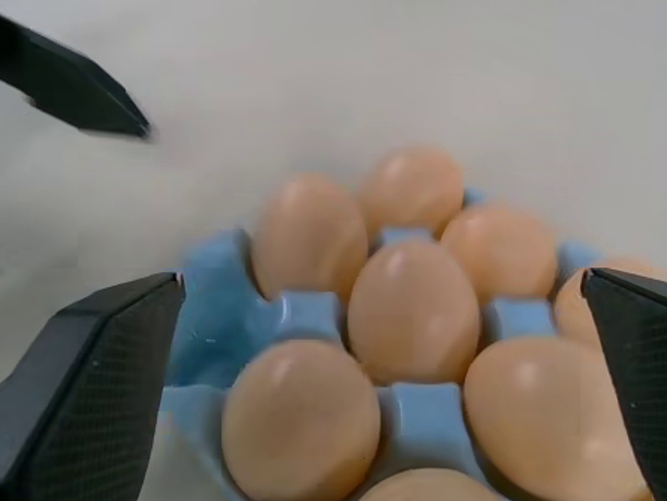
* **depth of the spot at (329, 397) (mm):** 143
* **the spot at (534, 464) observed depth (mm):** 139
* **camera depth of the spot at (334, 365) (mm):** 152
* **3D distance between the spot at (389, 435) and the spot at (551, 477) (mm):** 40
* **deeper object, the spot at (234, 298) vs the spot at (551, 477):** spot at (234, 298)
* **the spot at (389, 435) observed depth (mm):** 150
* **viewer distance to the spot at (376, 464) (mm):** 146
